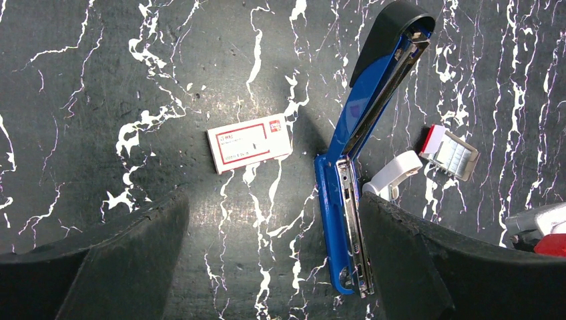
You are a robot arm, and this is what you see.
In the gripper's forward direction, the gap from the tips to the stapler measures 0.07 m.
To center on the stapler, the arm must translate right.
